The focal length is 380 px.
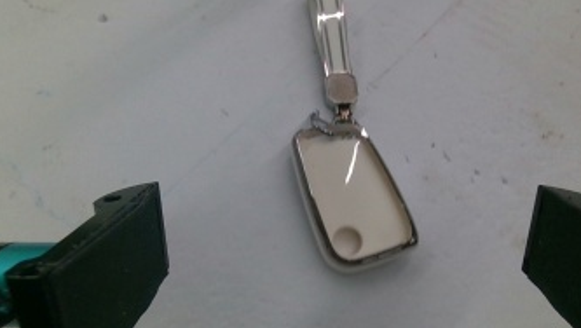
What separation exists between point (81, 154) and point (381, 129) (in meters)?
0.15

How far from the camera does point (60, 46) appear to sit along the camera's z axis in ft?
0.73

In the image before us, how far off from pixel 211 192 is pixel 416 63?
0.448 feet

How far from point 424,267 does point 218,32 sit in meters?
0.17

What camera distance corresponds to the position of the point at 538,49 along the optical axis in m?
0.23

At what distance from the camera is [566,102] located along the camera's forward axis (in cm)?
20.6

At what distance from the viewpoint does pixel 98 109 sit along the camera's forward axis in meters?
0.20

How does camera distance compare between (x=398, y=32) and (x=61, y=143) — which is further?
(x=398, y=32)

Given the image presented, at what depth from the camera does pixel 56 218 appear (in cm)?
17.4

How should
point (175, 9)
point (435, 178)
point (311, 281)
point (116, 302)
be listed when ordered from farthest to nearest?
1. point (175, 9)
2. point (435, 178)
3. point (311, 281)
4. point (116, 302)

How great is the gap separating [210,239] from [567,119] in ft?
0.66

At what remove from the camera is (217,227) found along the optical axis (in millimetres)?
172

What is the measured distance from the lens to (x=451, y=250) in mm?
167

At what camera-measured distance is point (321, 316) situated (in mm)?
154

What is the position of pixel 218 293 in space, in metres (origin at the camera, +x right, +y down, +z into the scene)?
(-0.030, 0.055, 0.158)

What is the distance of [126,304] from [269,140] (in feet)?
0.41

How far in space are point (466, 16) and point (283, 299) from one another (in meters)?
0.20

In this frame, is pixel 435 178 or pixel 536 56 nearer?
pixel 435 178

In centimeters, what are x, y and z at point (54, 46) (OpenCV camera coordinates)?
(-13.3, -6.6, 22.1)

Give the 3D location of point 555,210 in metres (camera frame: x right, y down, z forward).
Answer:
(0.061, 0.011, 0.083)

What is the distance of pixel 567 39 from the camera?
229 mm

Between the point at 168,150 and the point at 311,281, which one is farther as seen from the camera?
the point at 168,150

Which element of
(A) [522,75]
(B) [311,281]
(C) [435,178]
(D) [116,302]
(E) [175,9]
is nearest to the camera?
(D) [116,302]
